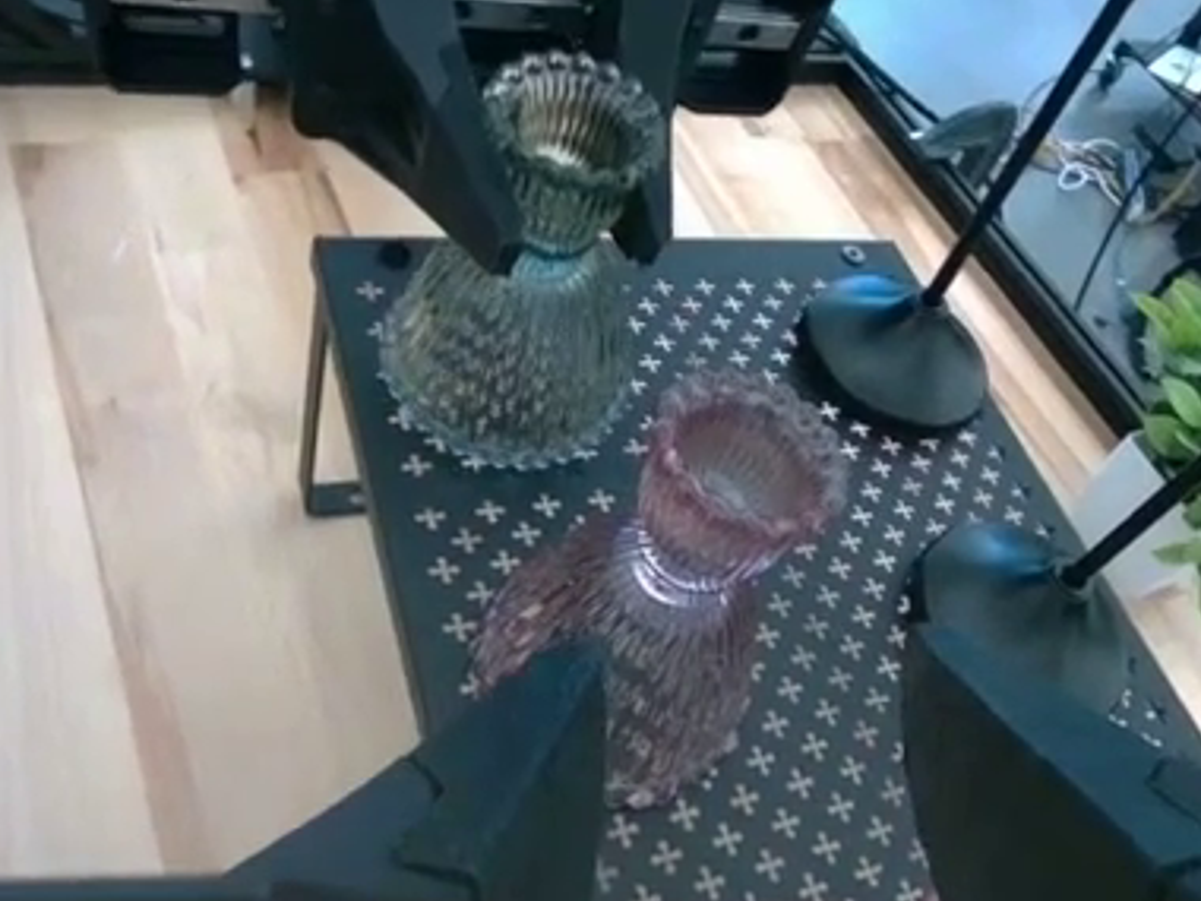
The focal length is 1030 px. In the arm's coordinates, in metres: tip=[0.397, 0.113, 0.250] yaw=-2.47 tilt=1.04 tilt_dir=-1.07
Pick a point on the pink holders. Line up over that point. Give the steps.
Pink holders: pixel (709, 551)
Spot straight below the gripper: below the picture
Error right in the picture ≈ 0.011 m
Error up in the picture ≈ 0.051 m
Picture right, in the arm's axes = (cos(yaw), sin(yaw)) = (cos(-2.47), sin(-2.47)) = (-0.783, -0.622)
Picture up, in the arm's axes = (-sin(yaw), cos(yaw)) = (0.622, -0.783)
Move = error right * picture right + error up * picture up = 0.011 * (-0.783, -0.622) + 0.051 * (0.622, -0.783) = (0.023, -0.047) m
Goal = tip + move = (0.397, 0.113) + (0.023, -0.047) = (0.420, 0.066) m
Length of the move = sqrt(0.023^2 + (-0.047)^2) = 0.052 m
Lined up before the move (within 0.02 m)? 0.052 >= 0.02, so no
